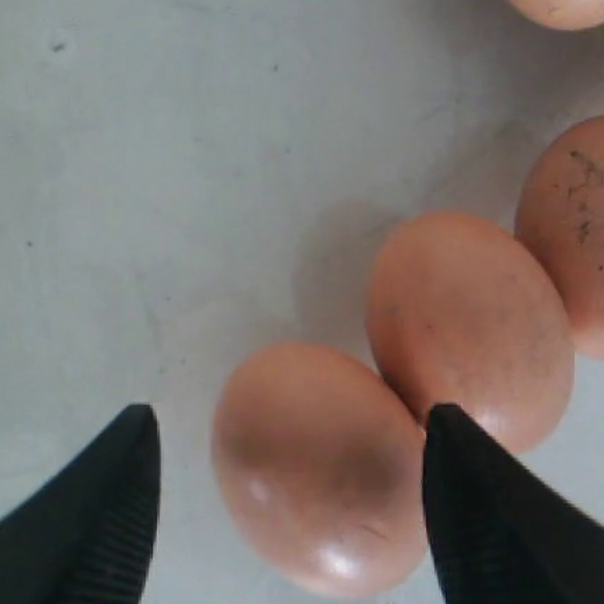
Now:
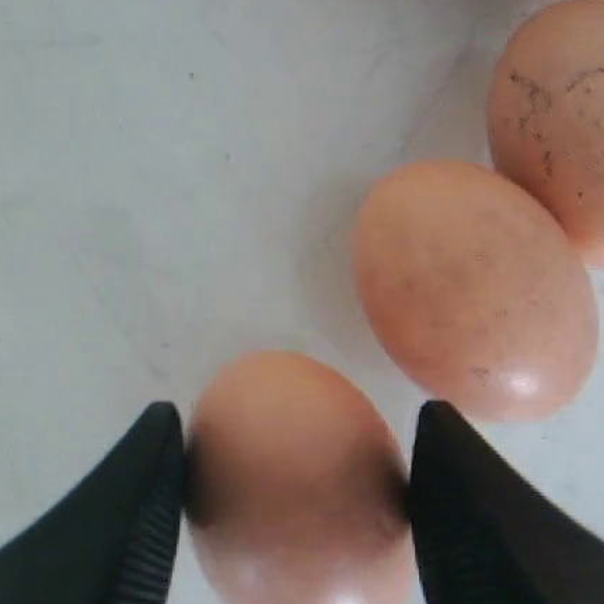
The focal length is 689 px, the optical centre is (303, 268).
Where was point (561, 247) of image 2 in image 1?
[564, 321]
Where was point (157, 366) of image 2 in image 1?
[168, 319]
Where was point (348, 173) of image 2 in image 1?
[386, 198]
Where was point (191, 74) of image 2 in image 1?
[283, 65]
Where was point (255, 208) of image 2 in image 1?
[299, 203]
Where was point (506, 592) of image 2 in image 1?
on the gripper
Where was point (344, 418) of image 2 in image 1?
[363, 413]
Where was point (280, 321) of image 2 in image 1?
[288, 312]
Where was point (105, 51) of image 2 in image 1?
[216, 19]
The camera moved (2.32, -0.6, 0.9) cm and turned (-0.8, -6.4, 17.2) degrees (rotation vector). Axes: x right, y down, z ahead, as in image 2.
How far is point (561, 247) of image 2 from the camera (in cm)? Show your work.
Match in image 1: (564, 321)
Lens distortion: small
Without the rotation = (564, 321) rotated by (0.8, 6.4, -17.2) degrees = (658, 218)
Disparity in x = 658 − 561 = 97 px
Pixels from centre = 658 − 303 = 355 px
Depth = (focal length × move right − pixels from centre × move ahead) / disparity = (689 × 2.32 − 355 × 0.9) / 97 = (1598.48 − 319.5) / 97 = 1278.98 / 97 = 13.2 cm
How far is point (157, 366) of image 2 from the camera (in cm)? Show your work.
Match in image 1: (168, 319)
Lens distortion: small
Without the rotation = (168, 319) rotated by (0.8, 6.4, -17.2) degrees = (265, 335)
Disparity in x = 265 − 157 = 108 px
Pixels from centre = 265 − 303 = -38 px
Depth = (focal length × move right − pixels from centre × move ahead) / disparity = (689 × 2.32 − (-38) × 0.9) / 108 = (1598.48 − (-34.2)) / 108 = 1632.68 / 108 = 15.1 cm
